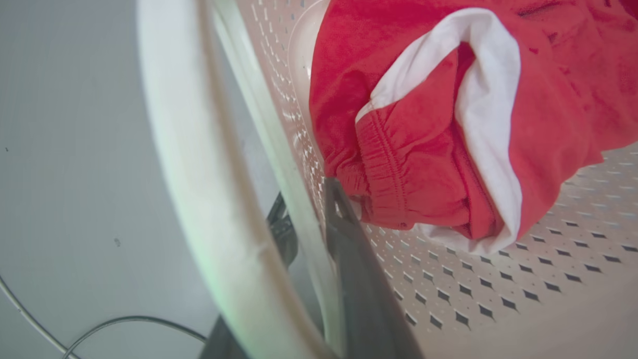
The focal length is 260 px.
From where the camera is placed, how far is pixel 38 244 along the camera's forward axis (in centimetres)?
32.7

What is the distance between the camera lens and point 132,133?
39.9 centimetres

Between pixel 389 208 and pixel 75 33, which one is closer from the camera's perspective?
pixel 389 208

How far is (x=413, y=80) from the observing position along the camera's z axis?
0.638 ft

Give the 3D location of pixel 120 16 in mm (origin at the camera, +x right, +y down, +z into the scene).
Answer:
(-313, -256, 379)

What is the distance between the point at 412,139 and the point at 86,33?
51.8cm

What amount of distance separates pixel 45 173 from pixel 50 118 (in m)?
0.09

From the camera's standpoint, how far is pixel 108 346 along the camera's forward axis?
1.103 ft

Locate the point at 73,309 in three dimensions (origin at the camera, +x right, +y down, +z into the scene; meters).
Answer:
(-0.334, 0.178, 0.337)

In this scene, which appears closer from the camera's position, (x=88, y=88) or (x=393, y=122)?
(x=393, y=122)

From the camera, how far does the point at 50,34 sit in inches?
14.79

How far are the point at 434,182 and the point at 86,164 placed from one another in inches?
19.60

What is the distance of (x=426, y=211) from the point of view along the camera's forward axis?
0.20 meters

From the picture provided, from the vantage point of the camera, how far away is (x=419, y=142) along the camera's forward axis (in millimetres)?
195

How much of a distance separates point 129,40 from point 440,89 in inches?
18.18

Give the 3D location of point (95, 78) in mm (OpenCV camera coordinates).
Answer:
(-357, -161, 388)

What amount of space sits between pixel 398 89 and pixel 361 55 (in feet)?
0.15

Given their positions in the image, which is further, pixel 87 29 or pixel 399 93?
pixel 87 29

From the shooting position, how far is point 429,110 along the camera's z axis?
7.62 inches

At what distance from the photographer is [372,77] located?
20.9 centimetres
